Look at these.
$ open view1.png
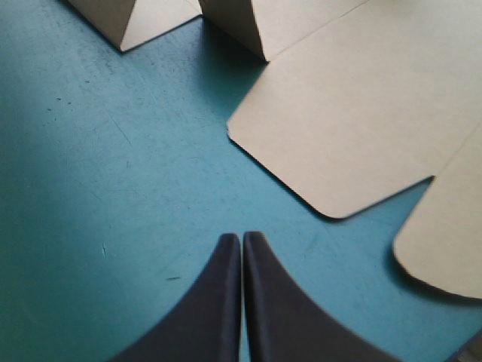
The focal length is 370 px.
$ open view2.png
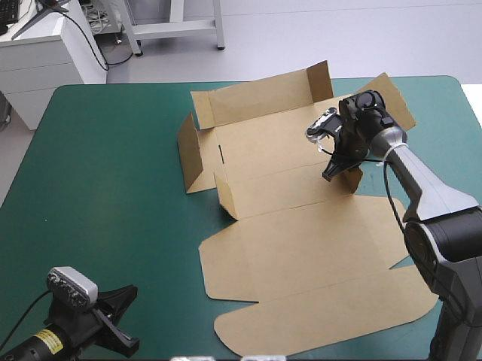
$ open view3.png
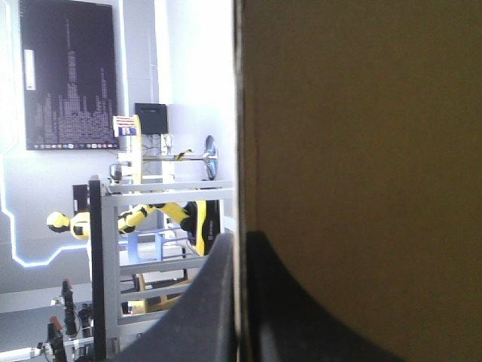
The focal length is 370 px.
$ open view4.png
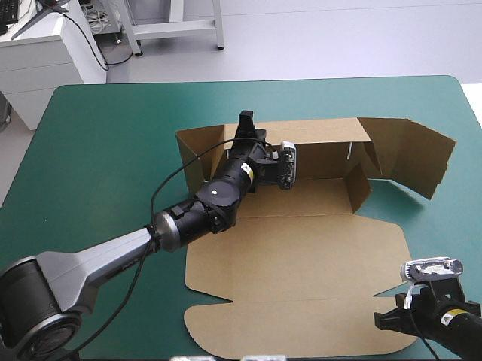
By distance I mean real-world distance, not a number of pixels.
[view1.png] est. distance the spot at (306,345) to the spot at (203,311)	2 cm
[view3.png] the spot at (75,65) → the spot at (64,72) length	16 cm
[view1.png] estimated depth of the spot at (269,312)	7 cm
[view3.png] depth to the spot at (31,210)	466 cm
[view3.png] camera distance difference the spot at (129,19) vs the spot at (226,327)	477 cm
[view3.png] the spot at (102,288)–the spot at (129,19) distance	377 cm
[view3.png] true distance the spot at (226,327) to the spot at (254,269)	2 cm
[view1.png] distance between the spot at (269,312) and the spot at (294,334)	1 cm
